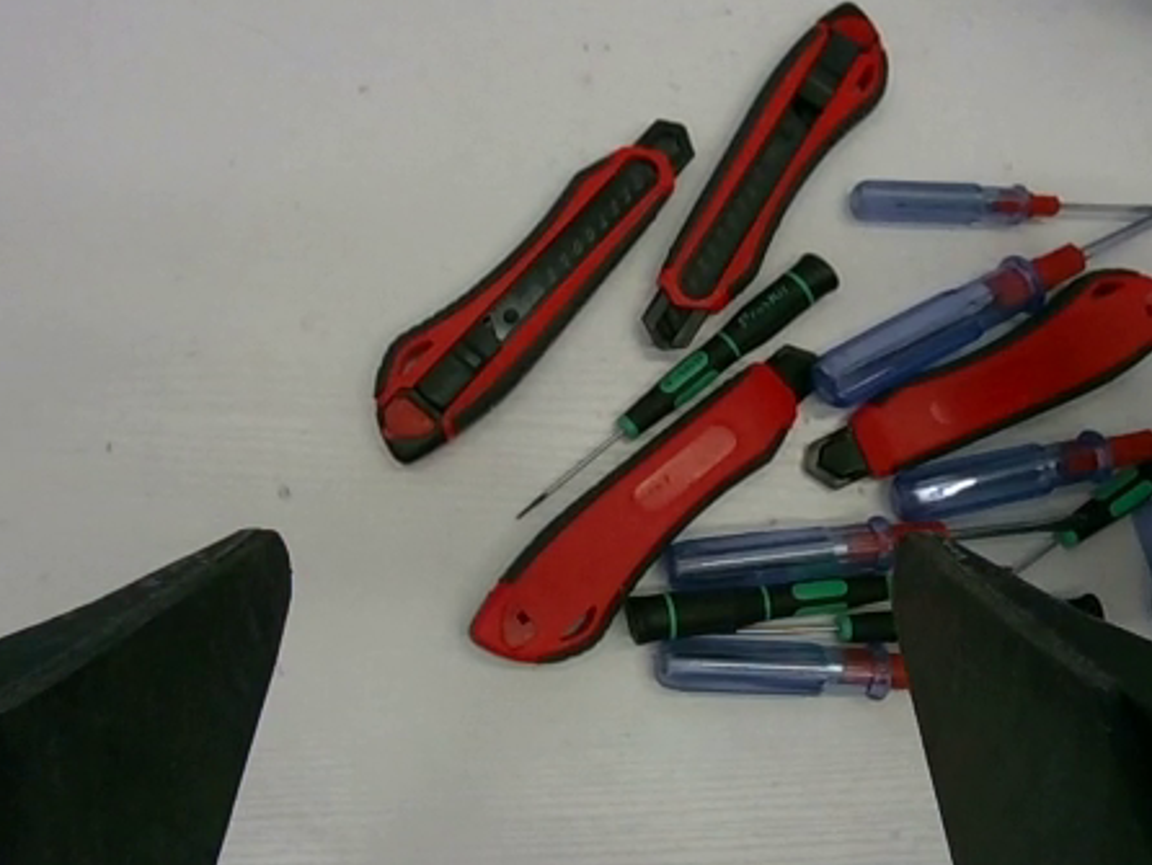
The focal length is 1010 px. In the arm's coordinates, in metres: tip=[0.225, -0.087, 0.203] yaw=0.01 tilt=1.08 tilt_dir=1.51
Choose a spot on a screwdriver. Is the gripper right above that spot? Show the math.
Screwdriver: at (938, 326)
Spot straight below the gripper: (536, 601)
Error right in the picture ≈ 0.148 m
Error up in the picture ≈ 0.100 m
Picture right, in the arm's axes = (cos(yaw), sin(yaw)) = (cos(0.01), sin(0.01)) = (1.000, 0.010)
Picture up, in the arm's axes = (-sin(yaw), cos(yaw)) = (-0.010, 1.000)
Move = error right · picture right + error up · picture up = 0.148 · (1.000, 0.010) + 0.100 · (-0.010, 1.000) = (0.147, 0.101) m
Target = tip + move = (0.225, -0.087) + (0.147, 0.101) = (0.372, 0.014) m
Distance to move = √(0.147² + 0.101²) = 0.178 m
Lined up (within 0.02 m)? 0.178 ≥ 0.02, so no
